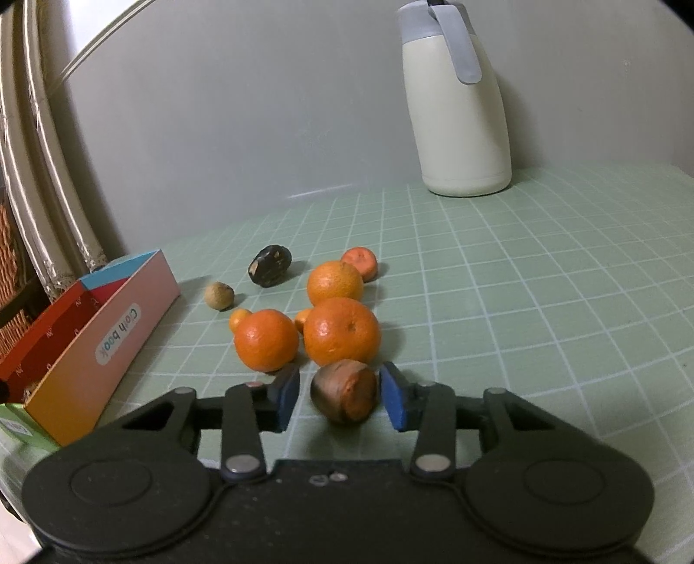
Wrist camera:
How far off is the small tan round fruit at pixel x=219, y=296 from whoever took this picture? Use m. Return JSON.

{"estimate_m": 0.276}

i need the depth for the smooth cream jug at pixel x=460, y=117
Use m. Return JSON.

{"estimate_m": 0.317}

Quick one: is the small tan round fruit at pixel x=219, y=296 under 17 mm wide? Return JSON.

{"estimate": false}

